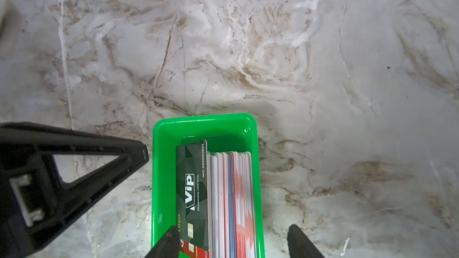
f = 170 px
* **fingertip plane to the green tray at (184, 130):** 9 centimetres.
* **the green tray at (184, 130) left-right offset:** 5 centimetres to the left.
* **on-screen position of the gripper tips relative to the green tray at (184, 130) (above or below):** Below.
